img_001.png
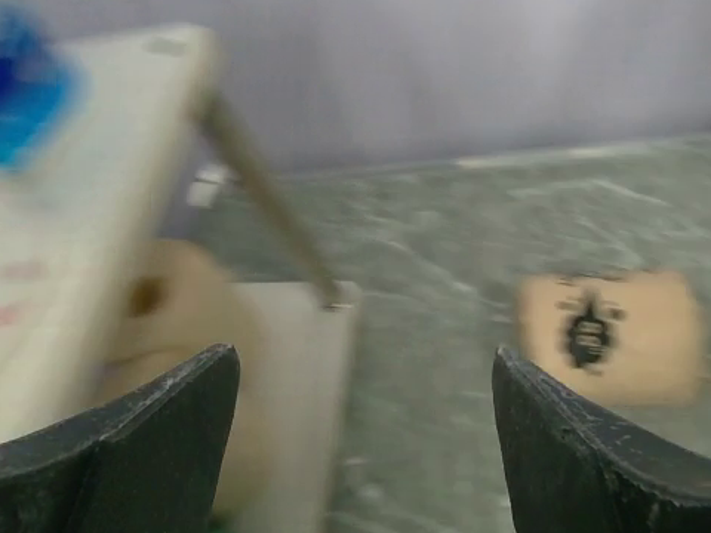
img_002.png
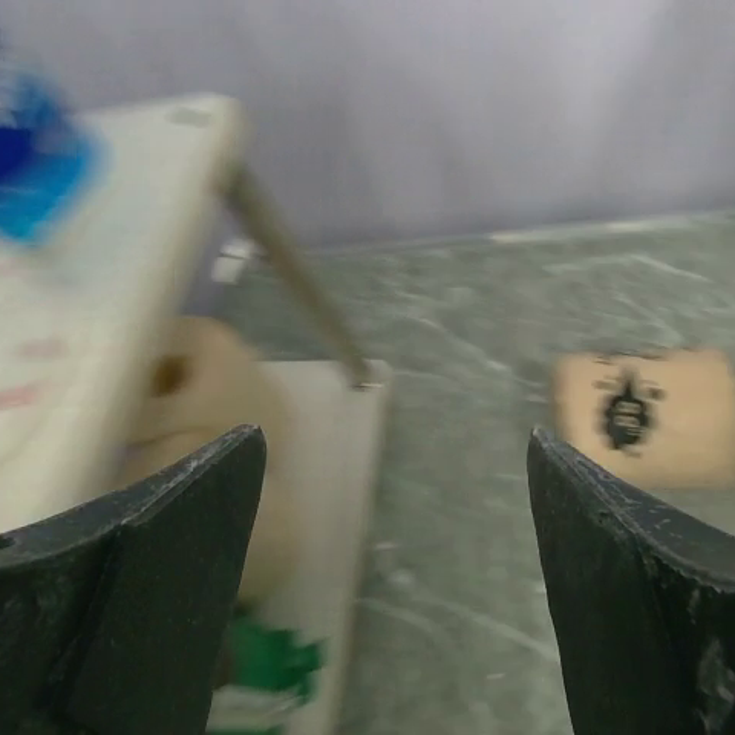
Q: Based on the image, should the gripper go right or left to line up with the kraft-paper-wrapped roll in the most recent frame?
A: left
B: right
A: B
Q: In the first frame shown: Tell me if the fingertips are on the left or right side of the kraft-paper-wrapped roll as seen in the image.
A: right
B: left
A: B
